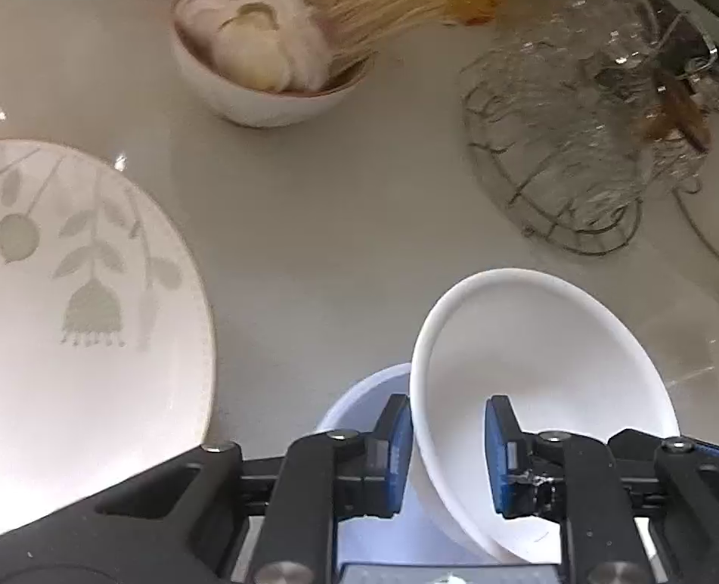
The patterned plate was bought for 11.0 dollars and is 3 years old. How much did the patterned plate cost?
11.0 dollars
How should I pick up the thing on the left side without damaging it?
Hold it gently by the rim and keep it level.
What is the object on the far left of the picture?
It is a pale plate decorated with a grey-green plant pattern.
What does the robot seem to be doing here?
It seems to be gripping a bowl by its rim, either lifting it from or stacking it with another bowl.
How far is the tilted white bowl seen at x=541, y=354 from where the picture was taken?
The camera is 210 millimeters from the tilted white bowl seen at x=541, y=354.
